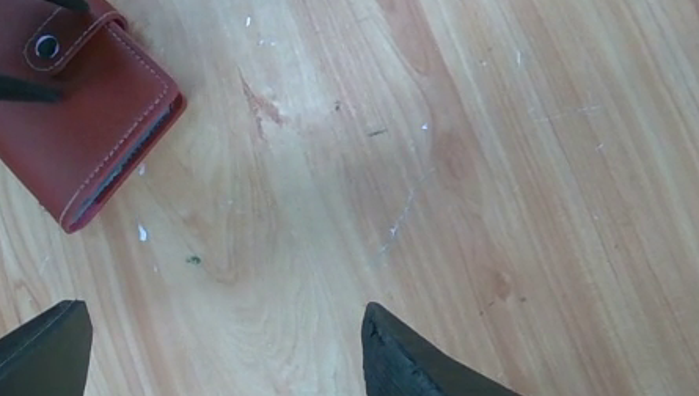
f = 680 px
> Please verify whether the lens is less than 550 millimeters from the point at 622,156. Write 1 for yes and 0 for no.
1
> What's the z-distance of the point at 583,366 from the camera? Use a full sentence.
The distance from the camera to the point at 583,366 is 244 millimeters.
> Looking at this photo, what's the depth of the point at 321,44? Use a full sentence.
The distance from the camera to the point at 321,44 is 267 millimeters.
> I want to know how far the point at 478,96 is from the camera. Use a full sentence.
The distance from the camera to the point at 478,96 is 257 millimeters.
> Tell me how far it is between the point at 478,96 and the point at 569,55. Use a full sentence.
The distance of the point at 478,96 from the point at 569,55 is about 33 millimeters.
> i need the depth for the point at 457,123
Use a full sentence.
The point at 457,123 has a depth from the camera of 257 millimeters.
